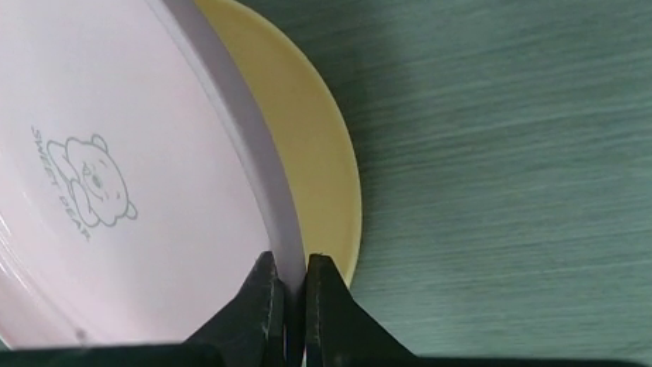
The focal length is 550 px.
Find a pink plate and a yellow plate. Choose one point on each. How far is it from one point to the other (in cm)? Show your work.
Pink plate: pixel (68, 126), depth: about 17.9 cm
Yellow plate: pixel (302, 116), depth: about 23.1 cm
Offset in the image plane: about 7.6 cm
Depth offset = 23.1 - 17.9 = 5.2 cm
Distance = sqrt(offset in the image plane^2 + depth offset^2) = sqrt(7.6^2 + 5.2^2) = 9.2 cm
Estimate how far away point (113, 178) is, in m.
0.178
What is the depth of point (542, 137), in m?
0.227
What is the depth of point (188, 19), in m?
0.107
